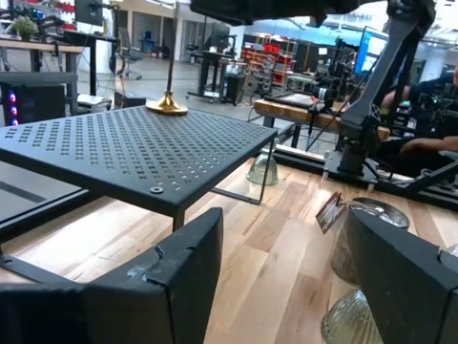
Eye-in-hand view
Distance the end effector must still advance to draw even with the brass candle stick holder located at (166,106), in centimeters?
39.5cm in the pointing direction.
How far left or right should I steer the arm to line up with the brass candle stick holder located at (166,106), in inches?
Something like 6.2in to the left.
